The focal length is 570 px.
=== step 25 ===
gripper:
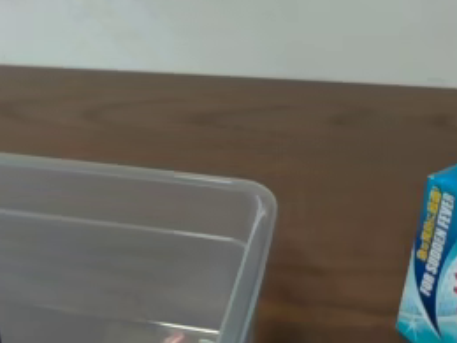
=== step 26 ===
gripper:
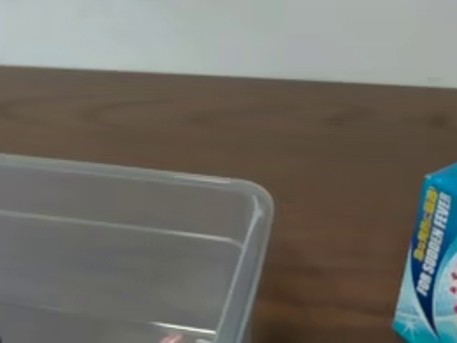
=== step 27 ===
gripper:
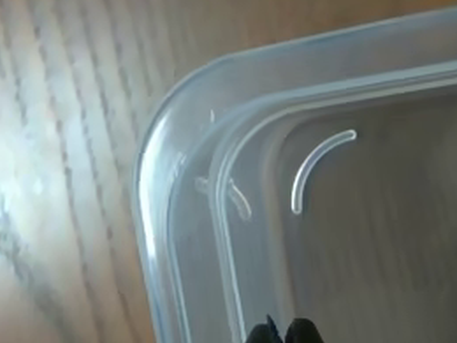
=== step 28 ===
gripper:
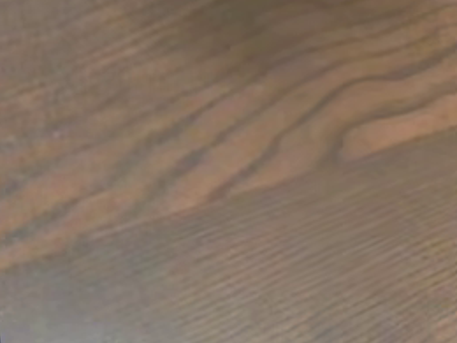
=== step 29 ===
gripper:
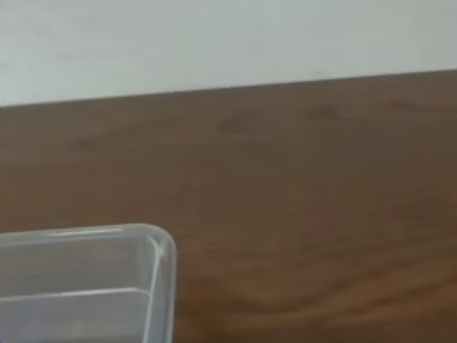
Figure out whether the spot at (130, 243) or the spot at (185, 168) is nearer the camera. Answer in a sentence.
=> The spot at (130, 243) is in front.
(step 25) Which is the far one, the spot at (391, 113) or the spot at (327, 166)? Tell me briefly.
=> The spot at (391, 113), I'd say.
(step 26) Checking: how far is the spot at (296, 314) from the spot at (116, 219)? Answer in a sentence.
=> It's about 11.9 cm.
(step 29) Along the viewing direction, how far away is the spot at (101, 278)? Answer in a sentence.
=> The camera is 27.9 cm from the spot at (101, 278).
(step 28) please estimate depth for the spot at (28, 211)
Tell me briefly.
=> 31.6 cm from the camera.
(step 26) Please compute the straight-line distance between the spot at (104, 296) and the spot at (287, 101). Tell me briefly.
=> Estimated: 31.3 cm.
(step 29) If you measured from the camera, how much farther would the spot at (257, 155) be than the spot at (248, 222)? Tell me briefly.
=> Approximately 8.1 cm.
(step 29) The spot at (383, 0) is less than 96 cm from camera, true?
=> yes
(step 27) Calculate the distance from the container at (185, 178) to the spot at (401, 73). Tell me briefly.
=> Roughly 7.4 cm.
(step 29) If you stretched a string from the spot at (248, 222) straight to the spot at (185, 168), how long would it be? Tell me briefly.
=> Roughly 10.0 cm.
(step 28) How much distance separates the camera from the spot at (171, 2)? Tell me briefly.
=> Roughly 33.6 cm from the viewpoint.
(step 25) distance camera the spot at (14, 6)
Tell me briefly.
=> Depth: 65.0 cm.
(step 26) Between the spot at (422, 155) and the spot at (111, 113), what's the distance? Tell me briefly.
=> roughly 29.9 cm
